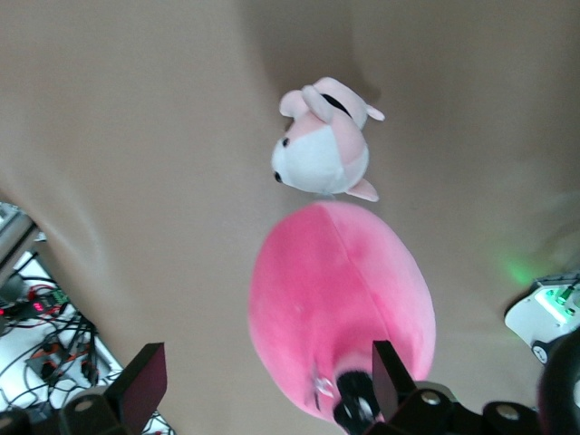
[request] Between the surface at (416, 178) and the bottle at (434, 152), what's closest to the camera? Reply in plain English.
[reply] I can't spot any bottle.
[request] I'd like to know the distance between the toy at (340, 300) and the surface at (147, 323). Reply in plain English.
[reply] A string stretched from the toy at (340, 300) to the surface at (147, 323) would measure 652 mm.
[request] What distance separates the surface at (393, 335) from the surface at (431, 337)? Reply in plain English.
[reply] From the surface at (393, 335) to the surface at (431, 337) it is 35 mm.
[request] depth of the surface at (262, 227)
Reply in plain English.
[reply] The picture puts the surface at (262, 227) at a depth of 628 mm.
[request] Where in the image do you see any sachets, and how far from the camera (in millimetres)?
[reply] I don't see any sachets in this image.
